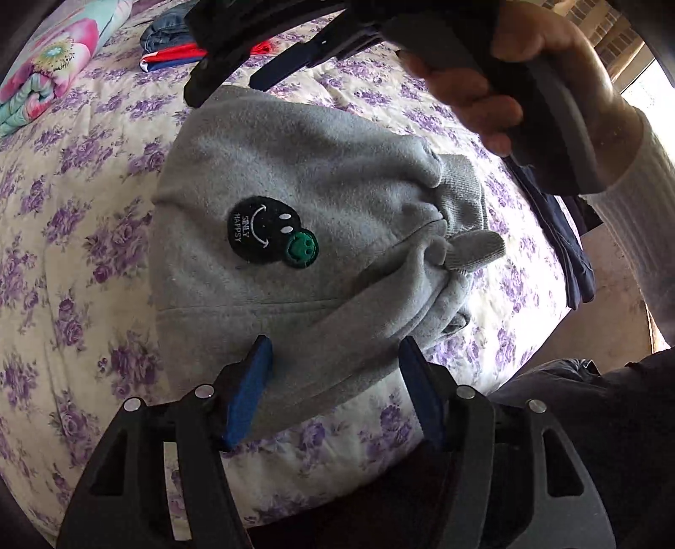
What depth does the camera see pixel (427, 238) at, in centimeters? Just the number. 14.7
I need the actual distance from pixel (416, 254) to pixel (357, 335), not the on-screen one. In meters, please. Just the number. 0.056
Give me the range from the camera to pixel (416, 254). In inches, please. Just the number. 5.6
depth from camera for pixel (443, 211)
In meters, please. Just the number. 0.161
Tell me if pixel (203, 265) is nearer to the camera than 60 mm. no
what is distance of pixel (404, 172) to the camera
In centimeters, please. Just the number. 14.9
